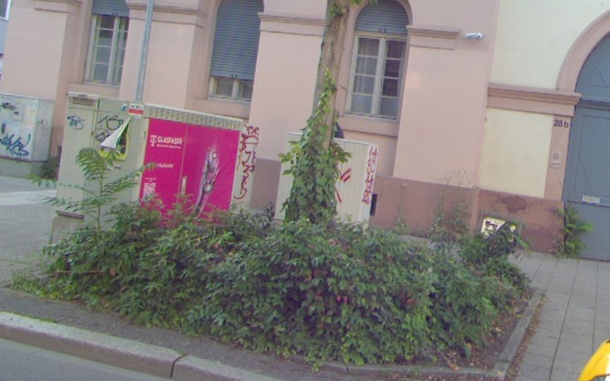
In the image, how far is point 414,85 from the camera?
11.2 m

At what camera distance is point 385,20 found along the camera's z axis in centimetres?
1180

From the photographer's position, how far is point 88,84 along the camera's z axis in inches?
560

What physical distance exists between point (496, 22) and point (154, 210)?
23.0 feet

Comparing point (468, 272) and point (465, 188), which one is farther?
point (465, 188)

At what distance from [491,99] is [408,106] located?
136cm

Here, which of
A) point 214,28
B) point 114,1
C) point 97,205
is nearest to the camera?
point 97,205

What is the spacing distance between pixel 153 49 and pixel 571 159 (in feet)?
24.9

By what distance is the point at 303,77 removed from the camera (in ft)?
39.1

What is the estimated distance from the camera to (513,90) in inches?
424

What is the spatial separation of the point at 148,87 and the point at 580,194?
25.5 feet

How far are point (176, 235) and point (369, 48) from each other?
7.08 m

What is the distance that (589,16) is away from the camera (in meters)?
10.4

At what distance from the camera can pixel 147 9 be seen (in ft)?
42.7

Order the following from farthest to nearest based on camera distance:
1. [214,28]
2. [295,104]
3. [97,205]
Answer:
[214,28] > [295,104] > [97,205]

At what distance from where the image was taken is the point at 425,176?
36.4ft

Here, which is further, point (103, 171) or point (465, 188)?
point (465, 188)

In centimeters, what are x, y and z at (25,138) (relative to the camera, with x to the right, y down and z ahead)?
(-485, -92, 1359)

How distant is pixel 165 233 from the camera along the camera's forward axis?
19.3ft

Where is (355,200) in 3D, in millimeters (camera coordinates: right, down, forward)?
(632, 118, 8653)

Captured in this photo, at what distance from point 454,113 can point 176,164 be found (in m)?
5.23

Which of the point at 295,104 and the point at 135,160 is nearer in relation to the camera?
the point at 135,160

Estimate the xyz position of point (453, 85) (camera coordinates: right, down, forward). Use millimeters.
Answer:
(2359, -1612, 10839)
